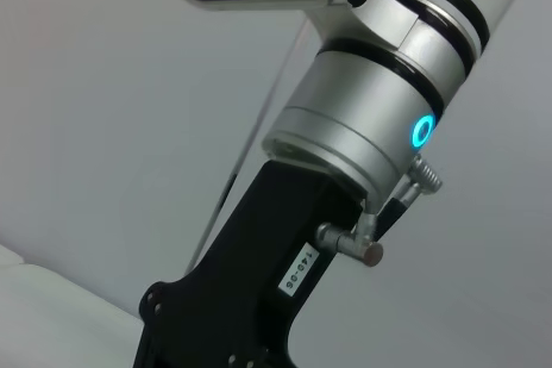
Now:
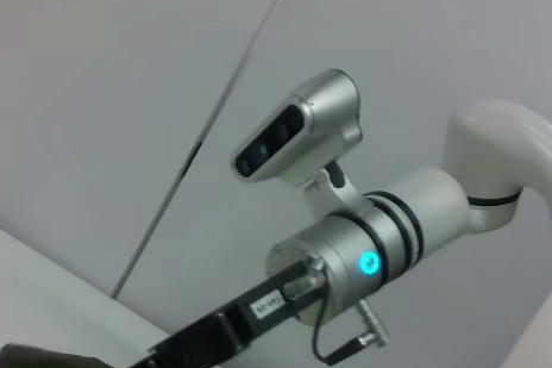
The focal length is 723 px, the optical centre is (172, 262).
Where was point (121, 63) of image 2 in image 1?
[155, 105]
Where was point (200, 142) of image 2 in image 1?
[235, 174]
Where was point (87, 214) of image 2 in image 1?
[131, 251]
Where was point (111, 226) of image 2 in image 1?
[155, 261]
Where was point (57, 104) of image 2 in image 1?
[97, 148]
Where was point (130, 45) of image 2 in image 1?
[162, 88]
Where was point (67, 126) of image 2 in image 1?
[107, 169]
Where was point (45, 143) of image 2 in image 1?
[88, 186]
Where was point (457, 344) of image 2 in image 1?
[507, 356]
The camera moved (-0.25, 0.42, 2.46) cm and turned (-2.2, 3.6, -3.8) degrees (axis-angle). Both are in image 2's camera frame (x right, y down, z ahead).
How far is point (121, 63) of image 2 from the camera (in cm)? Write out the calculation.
Same point in image 1: (155, 105)
Lens distortion: small
Without the rotation = (155, 105) rotated by (2.2, -3.6, 3.8) degrees = (121, 73)
Disparity in y = 73 − 63 = 10 px
Pixels from centre = 73 − 262 = -189 px
Depth = (focal length × move down − pixels from centre × move ahead) ÷ disparity = (723 × 0.42 − (-189) × 2.46) ÷ 10 = (303.66 − (-464.94)) ÷ 10 = 768.6 ÷ 10 = 76.9 cm
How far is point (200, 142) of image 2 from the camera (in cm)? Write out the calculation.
Same point in image 1: (235, 174)
Lens distortion: small
Without the rotation = (235, 174) rotated by (2.2, -3.6, 3.8) degrees = (196, 149)
Disparity in y = 149 − 142 = 7 px, too small to triangulate
Depth by eye ≈ 77.4 cm
